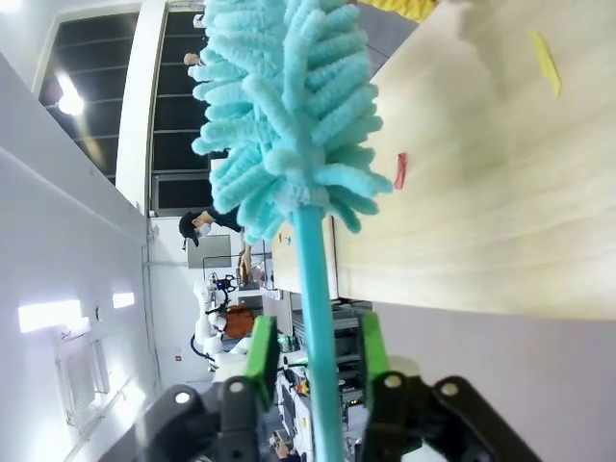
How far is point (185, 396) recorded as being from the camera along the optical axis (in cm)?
9.0

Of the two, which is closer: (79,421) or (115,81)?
(79,421)

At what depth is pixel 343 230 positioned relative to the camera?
0.372 metres

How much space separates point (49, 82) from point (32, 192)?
3.768 metres

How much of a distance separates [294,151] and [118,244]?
487.4 centimetres

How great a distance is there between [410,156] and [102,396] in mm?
3929

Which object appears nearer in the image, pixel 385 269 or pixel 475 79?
pixel 475 79

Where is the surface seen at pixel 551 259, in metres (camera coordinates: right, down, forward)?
(0.111, 0.010, 0.132)

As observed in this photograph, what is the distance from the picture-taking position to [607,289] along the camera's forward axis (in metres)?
0.102

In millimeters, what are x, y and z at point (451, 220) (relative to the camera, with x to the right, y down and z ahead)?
(88, -11, 202)

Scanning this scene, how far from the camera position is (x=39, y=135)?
202.2 centimetres

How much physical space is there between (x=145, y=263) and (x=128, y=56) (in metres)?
3.550

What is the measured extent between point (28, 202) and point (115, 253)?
7.147ft

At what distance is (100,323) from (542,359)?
3.972m

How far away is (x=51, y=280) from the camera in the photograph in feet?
7.550

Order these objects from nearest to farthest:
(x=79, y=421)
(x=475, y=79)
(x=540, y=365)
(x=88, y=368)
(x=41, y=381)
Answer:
(x=475, y=79), (x=540, y=365), (x=41, y=381), (x=79, y=421), (x=88, y=368)

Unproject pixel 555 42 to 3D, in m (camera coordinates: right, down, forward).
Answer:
(0.111, -0.088, 0.110)

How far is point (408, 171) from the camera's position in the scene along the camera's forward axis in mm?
244

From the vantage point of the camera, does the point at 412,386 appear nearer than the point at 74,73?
Yes

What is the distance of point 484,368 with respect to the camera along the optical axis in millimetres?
587

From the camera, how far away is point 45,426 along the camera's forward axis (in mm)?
1747

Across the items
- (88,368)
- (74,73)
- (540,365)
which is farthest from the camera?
(74,73)

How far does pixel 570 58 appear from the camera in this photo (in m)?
0.106
